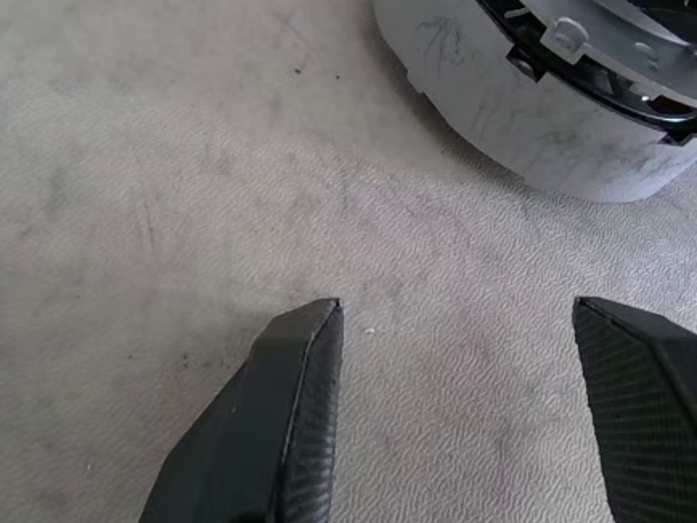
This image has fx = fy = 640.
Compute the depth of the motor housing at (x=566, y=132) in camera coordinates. 12.2 centimeters
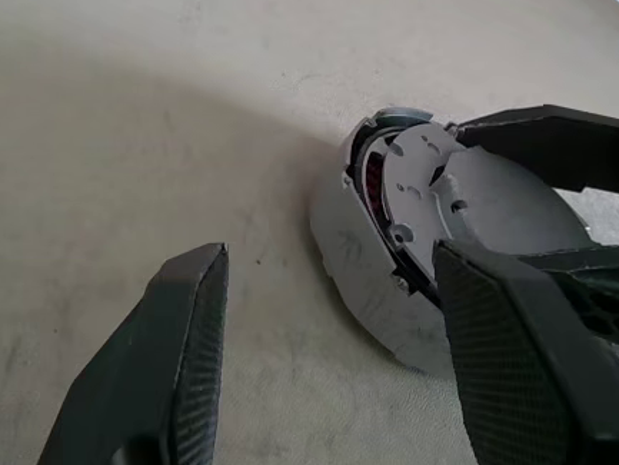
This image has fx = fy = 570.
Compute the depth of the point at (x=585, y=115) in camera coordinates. 17.9 centimeters
